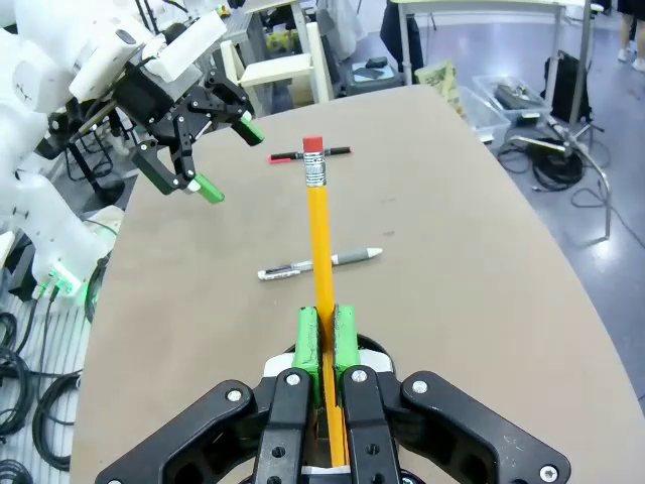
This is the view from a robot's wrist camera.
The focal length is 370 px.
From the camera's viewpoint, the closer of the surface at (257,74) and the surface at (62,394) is the surface at (62,394).
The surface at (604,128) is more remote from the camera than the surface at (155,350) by 1.49 m.
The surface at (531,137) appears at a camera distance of 1.88 m.
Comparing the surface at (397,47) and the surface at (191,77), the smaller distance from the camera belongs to the surface at (191,77).
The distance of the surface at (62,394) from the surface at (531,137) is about 2.39 m.
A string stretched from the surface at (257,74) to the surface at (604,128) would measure 2.24 m.
